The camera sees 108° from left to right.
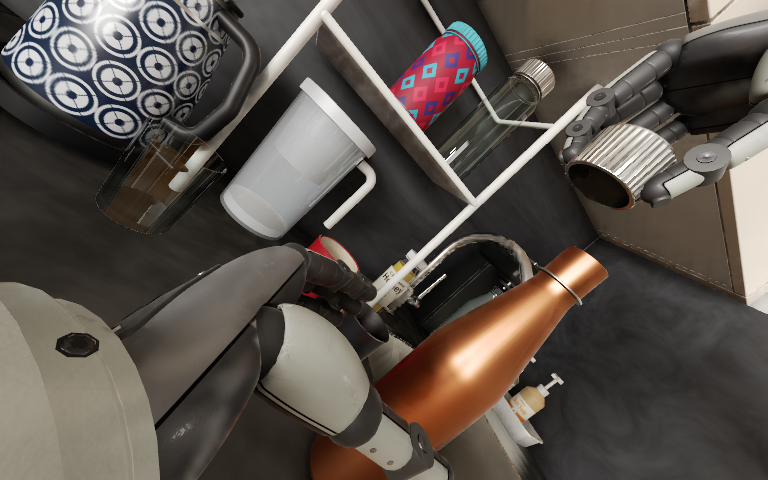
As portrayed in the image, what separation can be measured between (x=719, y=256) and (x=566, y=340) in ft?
1.210

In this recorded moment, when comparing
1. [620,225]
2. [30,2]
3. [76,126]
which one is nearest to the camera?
[76,126]

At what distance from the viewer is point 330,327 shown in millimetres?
81

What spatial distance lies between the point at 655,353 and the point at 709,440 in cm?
16.5

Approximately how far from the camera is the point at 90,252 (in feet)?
0.741

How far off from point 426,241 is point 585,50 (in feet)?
1.541

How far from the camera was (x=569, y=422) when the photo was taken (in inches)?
26.37

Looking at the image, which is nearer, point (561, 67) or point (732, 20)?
point (732, 20)

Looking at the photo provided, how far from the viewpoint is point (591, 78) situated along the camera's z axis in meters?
0.464

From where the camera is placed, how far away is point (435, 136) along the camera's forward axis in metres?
0.624

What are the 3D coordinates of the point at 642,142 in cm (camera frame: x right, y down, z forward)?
(12.1, -4.6, 13.1)

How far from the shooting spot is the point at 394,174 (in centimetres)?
63.9

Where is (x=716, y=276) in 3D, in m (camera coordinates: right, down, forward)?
(0.708, 0.078, 0.596)

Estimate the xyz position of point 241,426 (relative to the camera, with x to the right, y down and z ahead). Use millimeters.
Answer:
(-109, 143, 214)

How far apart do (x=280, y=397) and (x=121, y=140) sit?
15.72 inches

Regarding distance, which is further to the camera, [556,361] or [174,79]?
[556,361]

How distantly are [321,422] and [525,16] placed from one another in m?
0.635

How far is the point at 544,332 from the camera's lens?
198mm

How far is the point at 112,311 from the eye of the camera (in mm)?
206

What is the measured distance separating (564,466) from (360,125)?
875 mm

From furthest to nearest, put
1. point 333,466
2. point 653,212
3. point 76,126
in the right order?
point 653,212
point 76,126
point 333,466

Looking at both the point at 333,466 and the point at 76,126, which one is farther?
the point at 76,126

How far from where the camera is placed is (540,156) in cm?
71.0
